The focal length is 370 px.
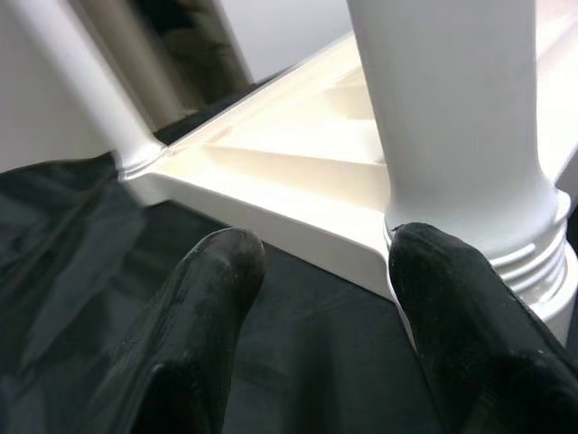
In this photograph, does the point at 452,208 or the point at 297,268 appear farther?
the point at 297,268

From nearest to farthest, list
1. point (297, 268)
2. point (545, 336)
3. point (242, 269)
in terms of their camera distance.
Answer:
point (545, 336) < point (242, 269) < point (297, 268)

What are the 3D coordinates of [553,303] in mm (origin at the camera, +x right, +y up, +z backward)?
(73, -24, -102)

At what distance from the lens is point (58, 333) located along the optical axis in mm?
259

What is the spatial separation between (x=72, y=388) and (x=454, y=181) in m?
0.228

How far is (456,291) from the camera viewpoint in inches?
2.68

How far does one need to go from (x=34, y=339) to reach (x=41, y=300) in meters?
0.053

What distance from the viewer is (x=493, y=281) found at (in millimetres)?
67

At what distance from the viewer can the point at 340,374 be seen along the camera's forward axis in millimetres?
155

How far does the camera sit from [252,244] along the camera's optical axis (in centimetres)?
9.4

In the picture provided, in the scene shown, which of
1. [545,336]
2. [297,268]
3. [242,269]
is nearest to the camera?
[545,336]

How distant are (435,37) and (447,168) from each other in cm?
3.2

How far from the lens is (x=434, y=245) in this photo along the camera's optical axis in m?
0.079

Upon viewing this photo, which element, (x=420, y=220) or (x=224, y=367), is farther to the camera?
(x=420, y=220)

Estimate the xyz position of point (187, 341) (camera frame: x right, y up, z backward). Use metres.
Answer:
(-0.017, -0.020, -0.059)

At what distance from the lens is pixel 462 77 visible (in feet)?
0.267

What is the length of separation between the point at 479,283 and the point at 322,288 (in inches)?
5.30

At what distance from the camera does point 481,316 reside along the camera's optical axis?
6.2cm

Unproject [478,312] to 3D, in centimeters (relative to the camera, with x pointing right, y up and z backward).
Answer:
(3.2, -1.6, -6.3)

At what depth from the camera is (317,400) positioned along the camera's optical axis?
0.489 ft

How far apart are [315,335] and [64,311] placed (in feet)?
0.699

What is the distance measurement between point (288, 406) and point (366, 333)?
4.6 cm

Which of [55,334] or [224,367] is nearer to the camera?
[224,367]
